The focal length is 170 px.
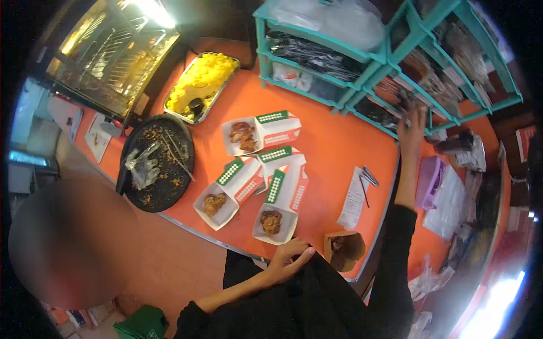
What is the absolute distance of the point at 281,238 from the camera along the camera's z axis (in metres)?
0.524

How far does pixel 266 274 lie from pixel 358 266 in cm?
44.8

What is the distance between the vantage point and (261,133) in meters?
0.530

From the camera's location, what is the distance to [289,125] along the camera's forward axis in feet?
1.757

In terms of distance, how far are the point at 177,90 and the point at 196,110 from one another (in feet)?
0.391

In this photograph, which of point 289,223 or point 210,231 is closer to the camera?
point 289,223

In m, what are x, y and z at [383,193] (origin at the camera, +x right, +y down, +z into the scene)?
(0.415, 0.068, 0.569)

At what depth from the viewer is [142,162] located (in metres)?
0.455

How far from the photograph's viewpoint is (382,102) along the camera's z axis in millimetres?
422

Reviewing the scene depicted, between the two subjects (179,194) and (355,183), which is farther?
(355,183)

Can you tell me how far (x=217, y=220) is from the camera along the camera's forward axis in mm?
532

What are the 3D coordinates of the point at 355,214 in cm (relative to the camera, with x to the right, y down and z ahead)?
(28.4, 13.7, 56.0)

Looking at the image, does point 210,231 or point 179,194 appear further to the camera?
point 210,231

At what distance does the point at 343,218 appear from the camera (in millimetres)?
557

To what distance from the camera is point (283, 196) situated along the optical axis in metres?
0.508

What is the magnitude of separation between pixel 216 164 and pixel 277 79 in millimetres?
366

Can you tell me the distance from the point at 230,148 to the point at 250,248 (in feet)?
1.241

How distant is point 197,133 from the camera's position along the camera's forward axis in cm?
56.0

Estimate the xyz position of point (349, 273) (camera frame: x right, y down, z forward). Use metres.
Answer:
(0.294, 0.384, 0.557)

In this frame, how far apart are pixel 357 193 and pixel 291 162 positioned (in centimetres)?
26.8

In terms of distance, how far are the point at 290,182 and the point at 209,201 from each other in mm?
259
